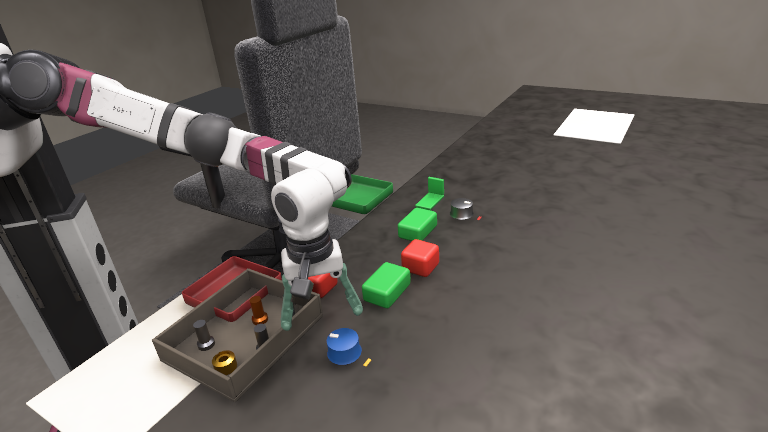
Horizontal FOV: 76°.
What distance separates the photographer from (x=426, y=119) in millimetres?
4057

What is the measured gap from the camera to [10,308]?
2220mm

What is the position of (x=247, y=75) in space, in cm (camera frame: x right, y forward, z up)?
(-42.3, 151.3, 43.5)

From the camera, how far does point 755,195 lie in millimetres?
1161

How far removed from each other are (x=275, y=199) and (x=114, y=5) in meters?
4.692

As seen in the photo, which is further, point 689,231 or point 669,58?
point 669,58

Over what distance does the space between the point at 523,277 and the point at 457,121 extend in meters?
3.152

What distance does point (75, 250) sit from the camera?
1100 millimetres

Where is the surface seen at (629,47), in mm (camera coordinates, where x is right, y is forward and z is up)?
(1629, 3239, 1118)

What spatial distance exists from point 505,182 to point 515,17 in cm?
266.6

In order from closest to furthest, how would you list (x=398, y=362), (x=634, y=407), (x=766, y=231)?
(x=634, y=407) < (x=398, y=362) < (x=766, y=231)

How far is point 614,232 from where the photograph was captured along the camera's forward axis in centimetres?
106.8

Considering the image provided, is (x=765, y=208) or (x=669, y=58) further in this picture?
(x=669, y=58)

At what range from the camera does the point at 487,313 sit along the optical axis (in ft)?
2.862

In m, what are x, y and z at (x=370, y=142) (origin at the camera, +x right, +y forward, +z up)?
(-0.102, 3.694, 0.556)

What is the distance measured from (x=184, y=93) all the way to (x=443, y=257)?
4.864 meters

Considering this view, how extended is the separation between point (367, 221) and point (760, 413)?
80.0 centimetres

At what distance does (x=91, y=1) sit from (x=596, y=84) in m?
4.171

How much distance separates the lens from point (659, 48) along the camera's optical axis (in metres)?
3.154

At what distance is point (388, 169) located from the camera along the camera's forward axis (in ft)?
10.646

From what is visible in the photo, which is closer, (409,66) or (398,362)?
(398,362)

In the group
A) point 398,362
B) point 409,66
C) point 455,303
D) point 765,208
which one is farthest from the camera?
point 409,66

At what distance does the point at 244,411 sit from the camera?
72.5cm
